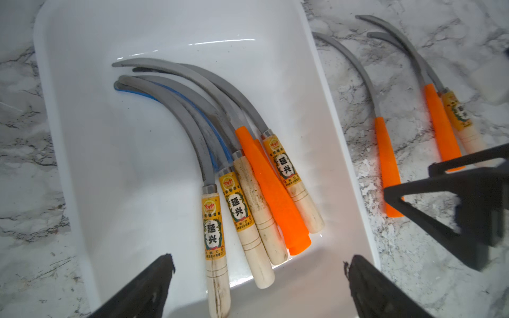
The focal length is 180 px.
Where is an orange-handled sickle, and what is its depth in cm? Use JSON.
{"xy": [285, 212], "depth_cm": 20.4}
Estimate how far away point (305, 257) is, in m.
0.242
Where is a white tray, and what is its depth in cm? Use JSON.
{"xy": [131, 178], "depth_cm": 20.7}
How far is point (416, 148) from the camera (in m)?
0.301
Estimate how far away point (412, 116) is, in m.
0.306
